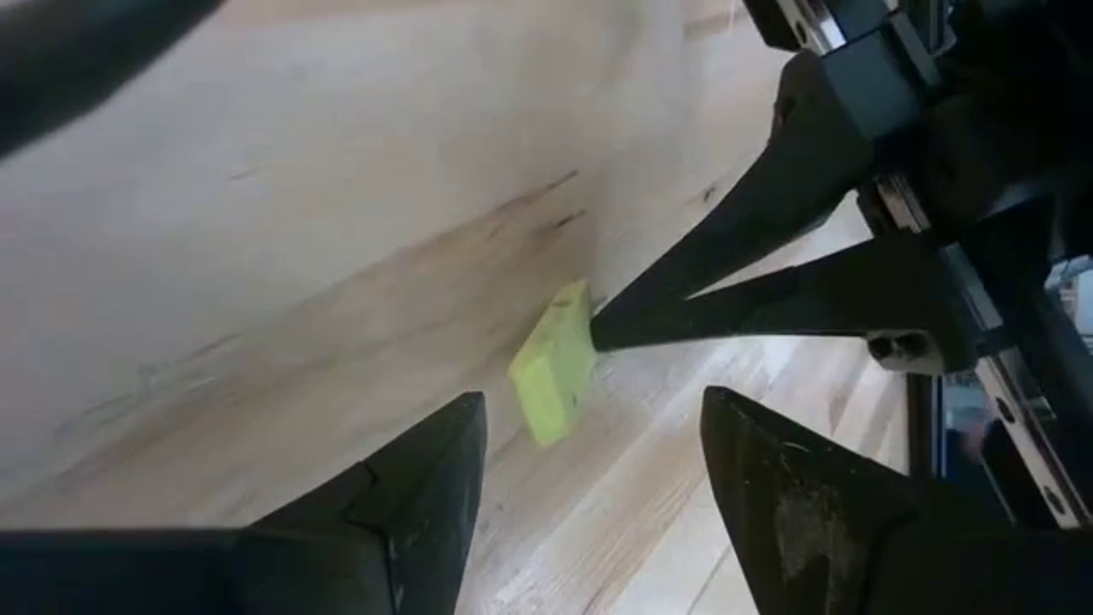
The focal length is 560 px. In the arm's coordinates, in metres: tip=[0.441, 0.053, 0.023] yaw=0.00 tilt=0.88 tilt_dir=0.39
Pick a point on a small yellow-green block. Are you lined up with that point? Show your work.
Small yellow-green block: at (550, 363)
Going straight down, the gripper lands at: (520, 394)
Gap right in the picture ≈ 0.007 m
Gap up in the picture ≈ 0.006 m
Picture right, in the arm's axes = (cos(yaw), sin(yaw)) = (cos(0.00), sin(0.00)) = (1.000, 0.000)
Picture up, in the arm's axes = (-sin(yaw), cos(yaw)) = (0.000, 1.000)
Move = gap right × picture right + gap up × picture up = 0.007 × (1.000, 0.000) + 0.006 × (0.000, 1.000) = (0.007, 0.006) m
New position = tip + move = (0.441, 0.053) + (0.007, 0.006) = (0.448, 0.059) m
Length of the move = √(0.007² + 0.006²) = 0.009 m
Lined up (within 0.02 m)? 0.009 < 0.02, so yes
